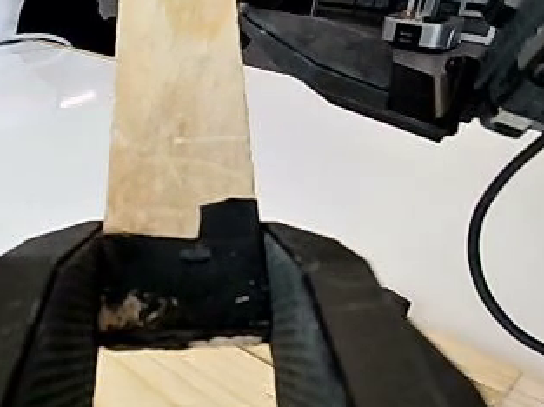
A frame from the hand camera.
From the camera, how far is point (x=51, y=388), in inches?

around 2.4in

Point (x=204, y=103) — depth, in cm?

around 9.9cm

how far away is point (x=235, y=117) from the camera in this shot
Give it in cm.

around 9.8cm

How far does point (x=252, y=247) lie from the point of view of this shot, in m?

around 0.091m

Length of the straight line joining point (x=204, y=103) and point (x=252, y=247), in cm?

around 2.9cm

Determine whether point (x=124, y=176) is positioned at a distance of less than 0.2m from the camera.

yep

